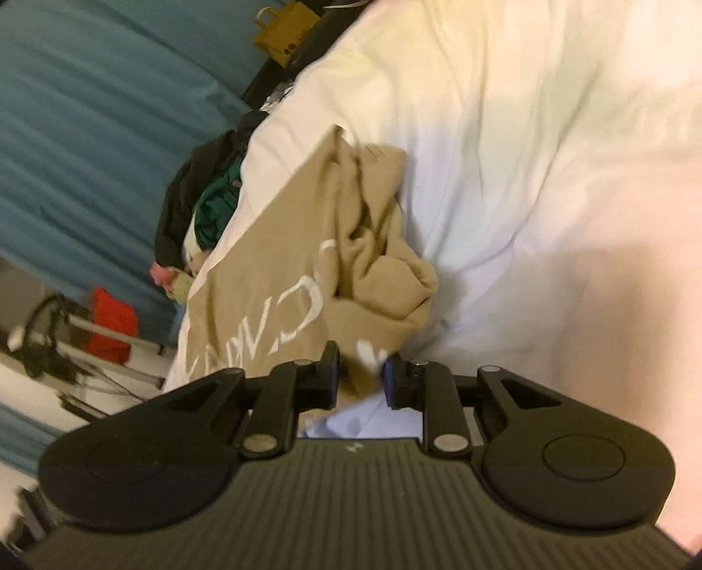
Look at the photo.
does the surface at (613, 410) sit closer to the lens than the surface at (368, 178) does Yes.
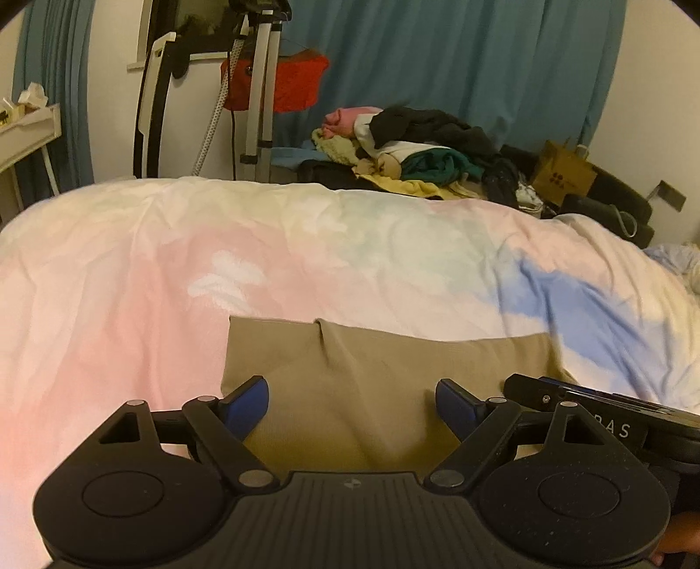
does the surface at (268, 137) sit closer to the lens than the surface at (439, 100) does Yes.
